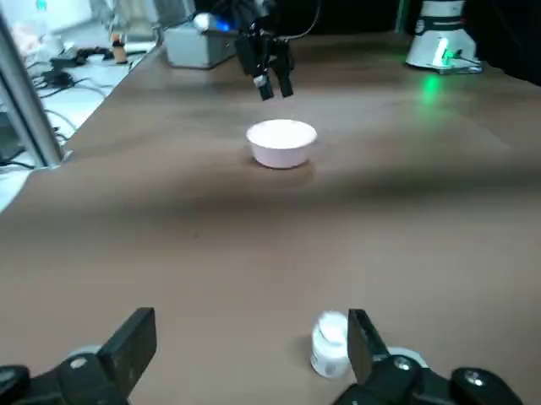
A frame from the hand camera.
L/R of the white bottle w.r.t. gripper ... right
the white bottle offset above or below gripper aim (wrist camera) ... 8.4 cm down
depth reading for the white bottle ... 26.2 cm
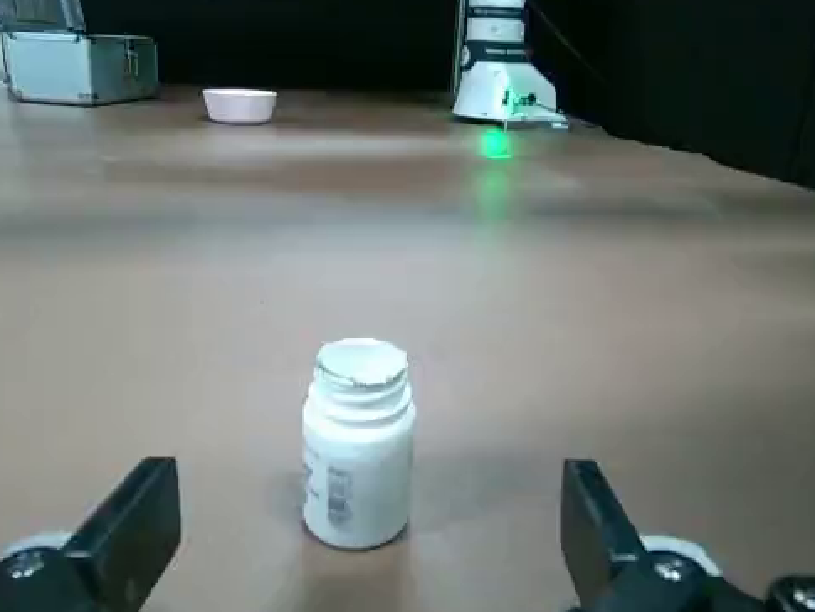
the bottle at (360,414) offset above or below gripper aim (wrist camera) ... 0.4 cm up
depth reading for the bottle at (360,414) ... 17.9 cm
